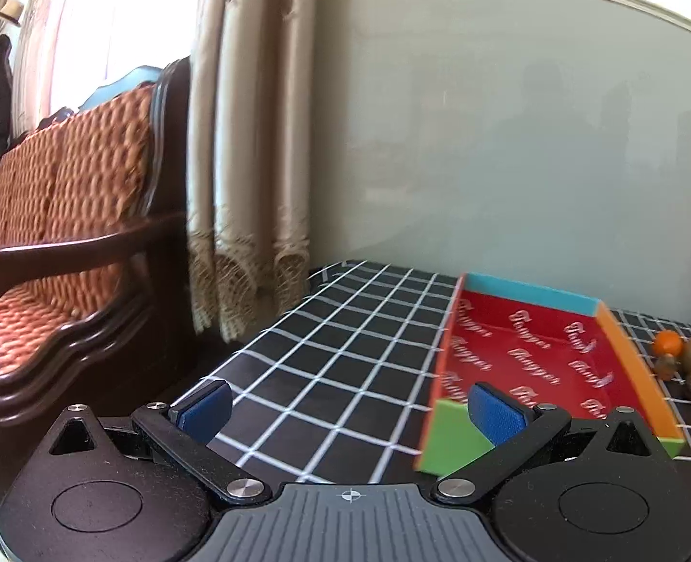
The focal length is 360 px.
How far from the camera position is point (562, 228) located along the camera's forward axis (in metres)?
0.500

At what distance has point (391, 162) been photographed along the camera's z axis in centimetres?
58.5

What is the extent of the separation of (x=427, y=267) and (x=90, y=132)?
2.757ft

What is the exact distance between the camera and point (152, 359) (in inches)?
24.55

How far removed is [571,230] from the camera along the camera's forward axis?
49.5 cm

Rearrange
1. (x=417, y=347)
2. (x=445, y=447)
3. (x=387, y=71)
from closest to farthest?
(x=445, y=447) → (x=417, y=347) → (x=387, y=71)

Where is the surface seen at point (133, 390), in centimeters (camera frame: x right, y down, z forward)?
(-40.0, 20.0, 57.1)

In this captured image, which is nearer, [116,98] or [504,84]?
[504,84]

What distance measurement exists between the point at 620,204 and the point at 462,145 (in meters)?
0.284

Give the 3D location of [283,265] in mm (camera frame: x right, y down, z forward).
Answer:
(-108, -27, 619)

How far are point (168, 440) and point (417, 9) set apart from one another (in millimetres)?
670

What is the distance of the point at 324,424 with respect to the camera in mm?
235

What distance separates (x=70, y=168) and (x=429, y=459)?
101.7 centimetres

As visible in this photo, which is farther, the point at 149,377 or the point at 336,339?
the point at 149,377

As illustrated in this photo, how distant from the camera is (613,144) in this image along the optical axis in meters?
0.426

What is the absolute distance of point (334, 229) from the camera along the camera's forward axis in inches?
26.00

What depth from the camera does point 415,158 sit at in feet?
1.860

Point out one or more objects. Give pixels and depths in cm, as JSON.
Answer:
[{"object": "box", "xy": [452, 438], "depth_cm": 17.7}, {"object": "beige curtain", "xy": [250, 157], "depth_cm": 53.3}, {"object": "wooden sofa", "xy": [62, 252], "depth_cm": 38.2}, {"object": "desk", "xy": [332, 350], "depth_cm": 33.0}]
